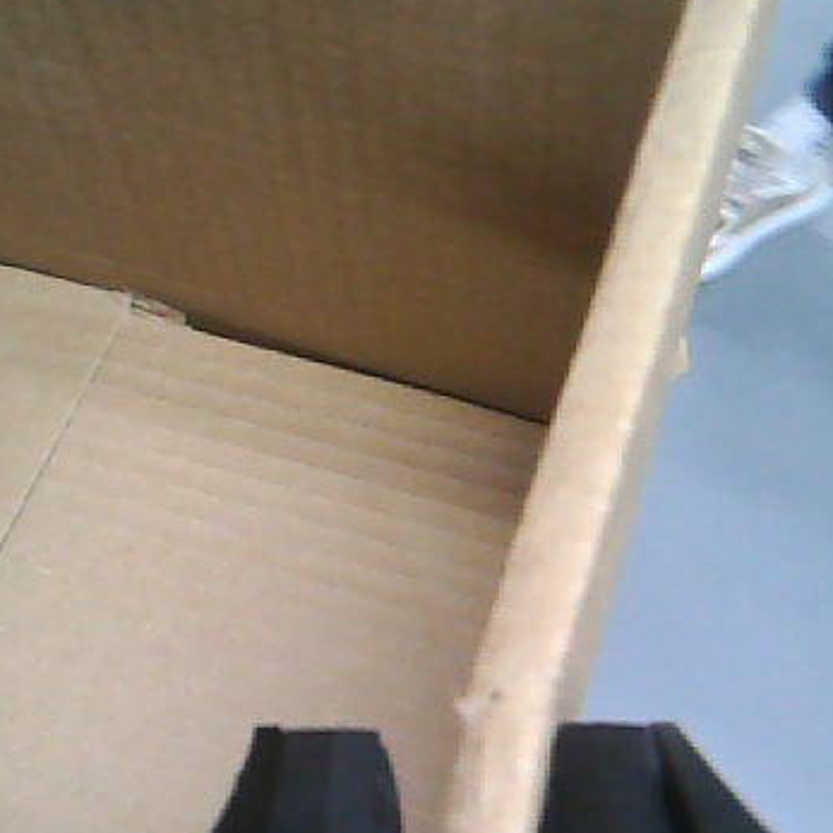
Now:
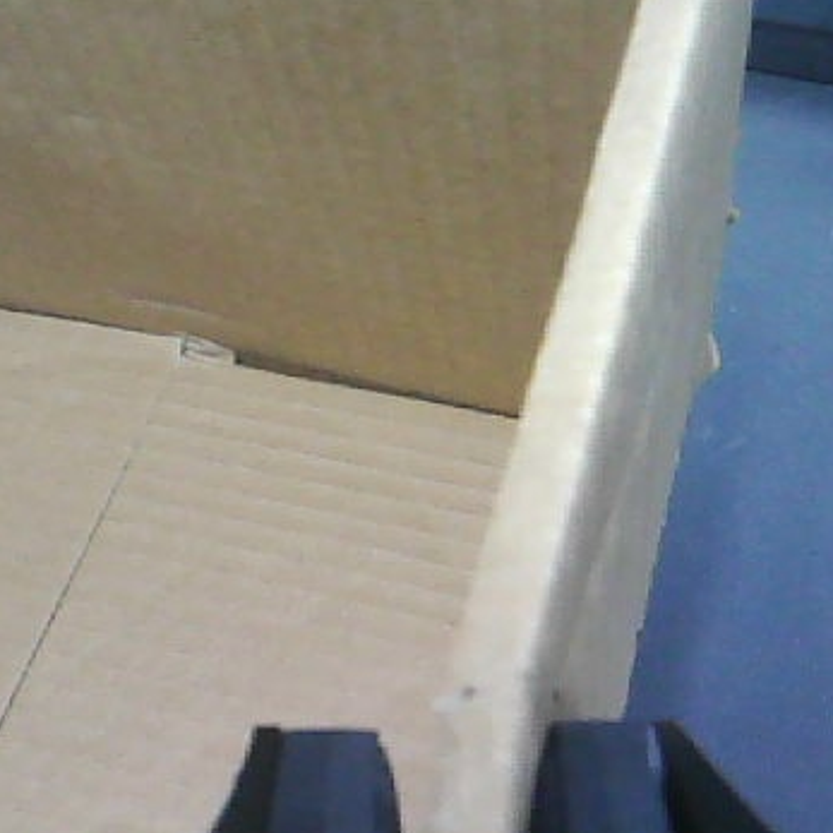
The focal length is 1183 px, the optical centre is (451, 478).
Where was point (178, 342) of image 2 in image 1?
[126, 298]
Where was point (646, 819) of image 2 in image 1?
on the gripper
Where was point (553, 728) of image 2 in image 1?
on the gripper
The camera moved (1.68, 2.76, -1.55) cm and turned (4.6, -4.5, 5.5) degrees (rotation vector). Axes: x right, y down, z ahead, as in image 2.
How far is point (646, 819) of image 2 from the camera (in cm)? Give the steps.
Match in image 1: it moves with the camera, so can't triangulate
Depth ≈ 9.2 cm
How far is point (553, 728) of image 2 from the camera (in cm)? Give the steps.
Match in image 1: it moves with the camera, so can't triangulate
Depth ≈ 10.0 cm
